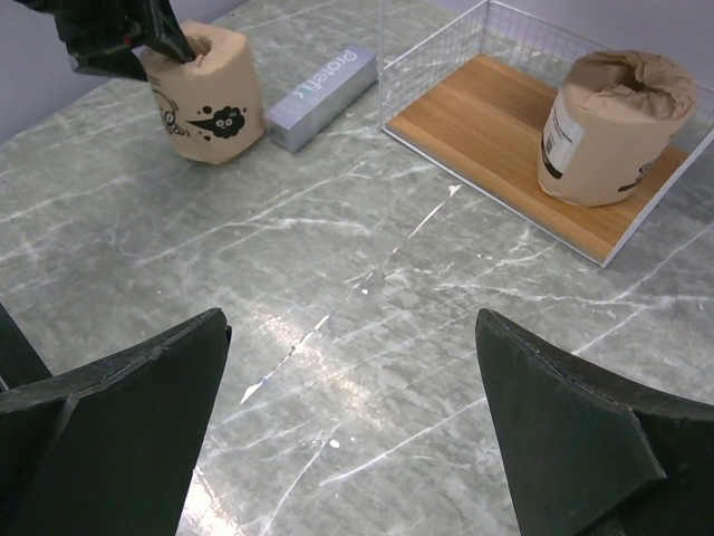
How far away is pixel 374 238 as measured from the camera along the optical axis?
0.462m

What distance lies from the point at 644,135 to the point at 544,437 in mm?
367

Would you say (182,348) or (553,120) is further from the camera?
(553,120)

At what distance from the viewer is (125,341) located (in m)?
0.417

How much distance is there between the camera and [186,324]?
126 mm

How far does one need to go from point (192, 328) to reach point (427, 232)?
0.363m

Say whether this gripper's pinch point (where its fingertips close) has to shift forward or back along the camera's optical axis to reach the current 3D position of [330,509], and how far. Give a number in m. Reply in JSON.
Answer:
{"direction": "forward", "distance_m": 0.186}

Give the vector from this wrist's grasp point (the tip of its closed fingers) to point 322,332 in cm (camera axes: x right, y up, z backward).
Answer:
(-3.4, -4.4, -26.1)

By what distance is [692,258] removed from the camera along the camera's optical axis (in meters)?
0.431

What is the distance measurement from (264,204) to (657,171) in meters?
0.434

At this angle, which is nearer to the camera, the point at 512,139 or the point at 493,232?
the point at 493,232

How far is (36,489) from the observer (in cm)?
6.6

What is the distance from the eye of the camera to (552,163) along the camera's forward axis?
0.435 m

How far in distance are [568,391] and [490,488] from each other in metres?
0.302

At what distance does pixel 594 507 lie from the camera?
0.071 meters

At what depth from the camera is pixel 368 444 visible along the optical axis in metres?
0.358

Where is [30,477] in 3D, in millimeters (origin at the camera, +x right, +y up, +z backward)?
(-49, -31, -64)

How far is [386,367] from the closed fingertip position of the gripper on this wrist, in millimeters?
252

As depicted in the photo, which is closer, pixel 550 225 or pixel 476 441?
pixel 476 441

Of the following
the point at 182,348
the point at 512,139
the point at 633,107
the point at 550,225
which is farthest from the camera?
the point at 512,139

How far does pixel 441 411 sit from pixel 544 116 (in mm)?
374

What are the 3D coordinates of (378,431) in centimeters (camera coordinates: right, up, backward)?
(1.1, -13.7, -36.2)

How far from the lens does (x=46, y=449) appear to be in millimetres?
67

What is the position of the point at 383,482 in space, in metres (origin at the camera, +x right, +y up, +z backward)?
(0.014, -0.170, -0.342)

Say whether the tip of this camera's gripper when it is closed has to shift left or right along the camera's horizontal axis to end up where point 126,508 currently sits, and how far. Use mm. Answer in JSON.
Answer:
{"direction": "left", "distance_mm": 44}

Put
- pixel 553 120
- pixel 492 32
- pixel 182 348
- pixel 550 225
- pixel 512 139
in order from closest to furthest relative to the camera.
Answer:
pixel 182 348 → pixel 553 120 → pixel 550 225 → pixel 512 139 → pixel 492 32

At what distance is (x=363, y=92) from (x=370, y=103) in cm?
2.3
